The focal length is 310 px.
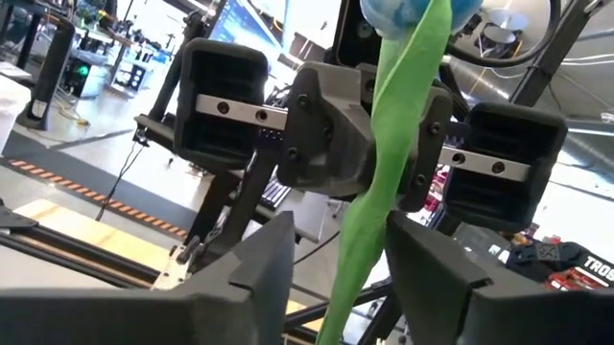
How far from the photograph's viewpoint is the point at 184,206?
8.691 ft

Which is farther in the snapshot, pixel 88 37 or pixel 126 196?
pixel 88 37

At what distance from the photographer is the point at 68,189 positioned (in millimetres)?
2058

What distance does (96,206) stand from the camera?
80.20 inches

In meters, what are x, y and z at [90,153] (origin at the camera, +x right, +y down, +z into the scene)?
(-1.902, -0.190, 2.677)

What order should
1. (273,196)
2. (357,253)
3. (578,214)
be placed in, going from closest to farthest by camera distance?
(357,253)
(273,196)
(578,214)

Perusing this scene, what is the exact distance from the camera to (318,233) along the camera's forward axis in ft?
3.65

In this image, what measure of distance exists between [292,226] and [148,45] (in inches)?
219.56

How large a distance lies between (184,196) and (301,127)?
9.498 feet

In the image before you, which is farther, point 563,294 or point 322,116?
point 322,116

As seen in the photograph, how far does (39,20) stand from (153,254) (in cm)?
399.6

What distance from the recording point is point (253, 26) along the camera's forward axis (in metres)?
1.18

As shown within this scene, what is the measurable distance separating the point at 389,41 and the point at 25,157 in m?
2.88

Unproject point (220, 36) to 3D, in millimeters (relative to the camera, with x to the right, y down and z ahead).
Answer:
(-291, -453, 1009)

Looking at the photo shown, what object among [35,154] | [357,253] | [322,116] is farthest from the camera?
[35,154]

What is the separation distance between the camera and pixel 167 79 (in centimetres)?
107.5

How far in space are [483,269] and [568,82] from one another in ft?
14.73

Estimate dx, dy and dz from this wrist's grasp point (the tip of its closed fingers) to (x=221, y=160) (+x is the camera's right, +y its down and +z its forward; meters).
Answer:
(-0.059, -0.027, 0.061)

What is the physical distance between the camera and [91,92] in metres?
3.85

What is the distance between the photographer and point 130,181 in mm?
2590

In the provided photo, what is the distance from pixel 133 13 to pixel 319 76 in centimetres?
551.8

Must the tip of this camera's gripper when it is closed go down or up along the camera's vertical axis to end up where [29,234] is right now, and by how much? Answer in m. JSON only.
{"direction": "down", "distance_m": 0.085}

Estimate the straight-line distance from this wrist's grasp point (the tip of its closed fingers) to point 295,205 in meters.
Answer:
1.17

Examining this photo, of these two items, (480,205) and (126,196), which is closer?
(480,205)

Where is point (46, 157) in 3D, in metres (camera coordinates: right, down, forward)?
(-1.954, -0.133, 2.284)

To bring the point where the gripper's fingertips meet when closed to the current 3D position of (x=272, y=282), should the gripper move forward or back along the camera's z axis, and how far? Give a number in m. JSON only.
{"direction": "back", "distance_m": 0.036}

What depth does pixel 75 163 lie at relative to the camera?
2411mm
